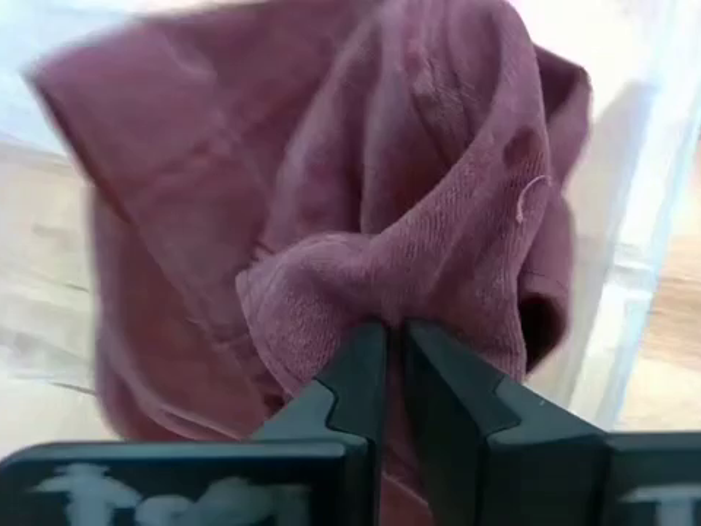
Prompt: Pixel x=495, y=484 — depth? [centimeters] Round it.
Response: Pixel x=495, y=484 sits about 6 cm away.

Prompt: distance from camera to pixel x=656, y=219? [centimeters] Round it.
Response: 25 cm or so.

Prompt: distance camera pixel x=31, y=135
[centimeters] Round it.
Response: It's 30 cm away.

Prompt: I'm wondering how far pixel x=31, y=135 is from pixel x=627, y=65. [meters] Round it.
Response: 0.36 m

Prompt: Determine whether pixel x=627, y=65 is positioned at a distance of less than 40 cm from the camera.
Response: yes

